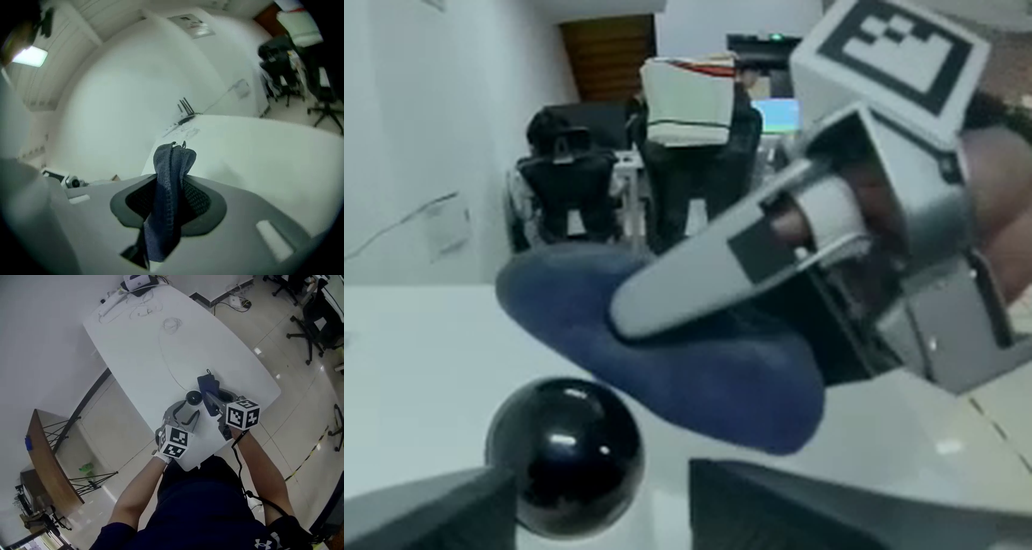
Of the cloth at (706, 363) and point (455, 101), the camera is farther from point (455, 101).
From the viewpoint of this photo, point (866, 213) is 12.2 cm away.
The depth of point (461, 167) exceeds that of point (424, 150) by 26.7 cm.
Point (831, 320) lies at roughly 15.0 cm from the camera.
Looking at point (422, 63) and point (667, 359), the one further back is point (422, 63).
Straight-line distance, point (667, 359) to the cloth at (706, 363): 1.4 cm.
